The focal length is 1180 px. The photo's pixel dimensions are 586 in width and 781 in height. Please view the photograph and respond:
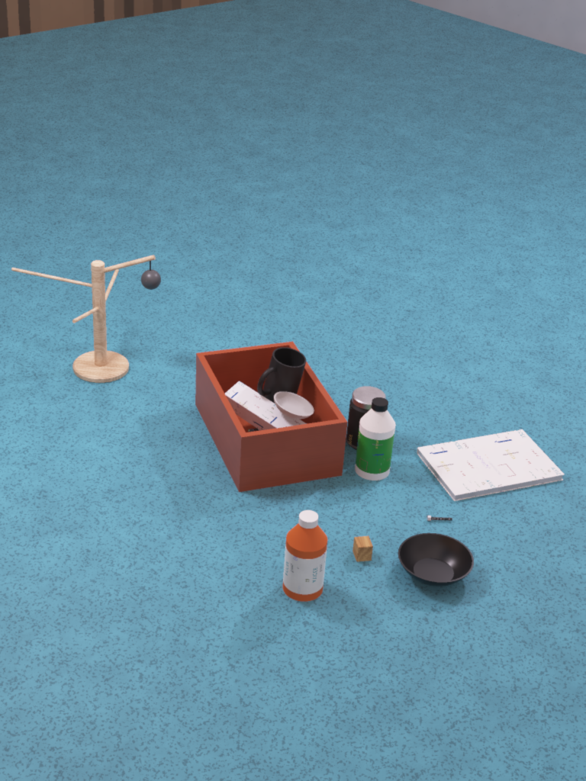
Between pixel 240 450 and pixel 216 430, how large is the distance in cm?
16.1

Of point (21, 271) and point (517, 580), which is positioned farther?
point (21, 271)

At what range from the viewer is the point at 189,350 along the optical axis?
2554 millimetres

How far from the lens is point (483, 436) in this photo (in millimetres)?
2312

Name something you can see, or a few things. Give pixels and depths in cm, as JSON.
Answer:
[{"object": "bottle", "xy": [375, 441], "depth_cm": 214.4}, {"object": "block", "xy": [362, 548], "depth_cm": 197.6}]

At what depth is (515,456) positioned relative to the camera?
226.0cm

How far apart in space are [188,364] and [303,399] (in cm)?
36.6

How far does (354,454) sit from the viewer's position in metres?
2.258

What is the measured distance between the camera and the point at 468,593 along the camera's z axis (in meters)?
1.938

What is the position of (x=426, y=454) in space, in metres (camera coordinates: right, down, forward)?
(0.253, 0.121, 2.249)

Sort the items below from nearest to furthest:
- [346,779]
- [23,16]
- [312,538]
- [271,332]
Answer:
[346,779]
[312,538]
[271,332]
[23,16]

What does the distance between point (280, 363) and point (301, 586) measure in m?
0.488

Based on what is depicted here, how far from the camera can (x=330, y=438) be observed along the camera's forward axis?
7.024 feet

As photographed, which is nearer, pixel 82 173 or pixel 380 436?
pixel 380 436

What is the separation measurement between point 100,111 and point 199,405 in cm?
179.3

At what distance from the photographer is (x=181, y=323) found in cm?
265.5

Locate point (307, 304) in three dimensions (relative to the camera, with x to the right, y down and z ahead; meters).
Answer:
(0.035, -0.201, 2.766)

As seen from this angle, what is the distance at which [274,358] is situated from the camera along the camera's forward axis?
7.271 ft
